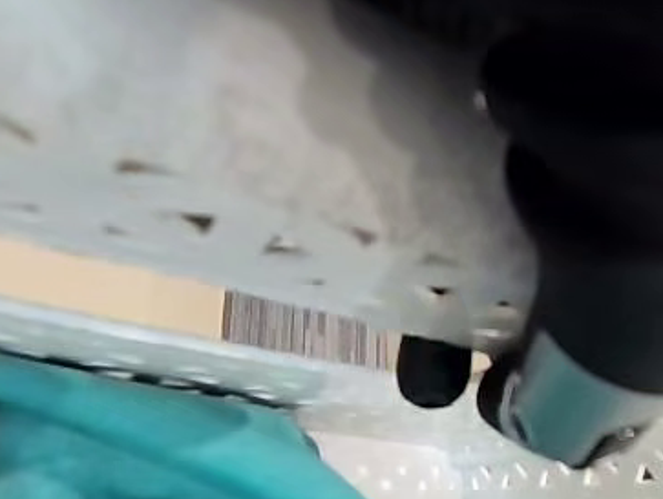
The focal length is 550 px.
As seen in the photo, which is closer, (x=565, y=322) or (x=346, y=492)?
(x=565, y=322)

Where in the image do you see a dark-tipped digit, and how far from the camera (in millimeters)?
(433, 371), 109 millimeters

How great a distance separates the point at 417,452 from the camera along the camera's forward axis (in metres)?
0.227

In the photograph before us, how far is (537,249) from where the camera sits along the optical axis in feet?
0.193

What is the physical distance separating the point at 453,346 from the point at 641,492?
9.3cm

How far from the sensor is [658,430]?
5.66 inches

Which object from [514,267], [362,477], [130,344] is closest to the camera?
[514,267]

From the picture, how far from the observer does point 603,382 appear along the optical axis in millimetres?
59

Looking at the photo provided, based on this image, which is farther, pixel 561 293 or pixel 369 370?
pixel 369 370

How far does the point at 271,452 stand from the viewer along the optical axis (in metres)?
0.171

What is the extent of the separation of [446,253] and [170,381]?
0.125m

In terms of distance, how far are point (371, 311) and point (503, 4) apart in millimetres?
47

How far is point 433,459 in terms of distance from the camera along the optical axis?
228 mm

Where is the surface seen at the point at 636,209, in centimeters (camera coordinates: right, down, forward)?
(2.7, -0.4, 4.5)

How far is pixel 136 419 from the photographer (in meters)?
0.166

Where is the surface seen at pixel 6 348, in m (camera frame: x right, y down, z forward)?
(-0.081, 0.026, 0.158)

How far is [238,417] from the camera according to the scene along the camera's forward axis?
0.570 feet

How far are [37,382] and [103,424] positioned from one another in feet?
0.066
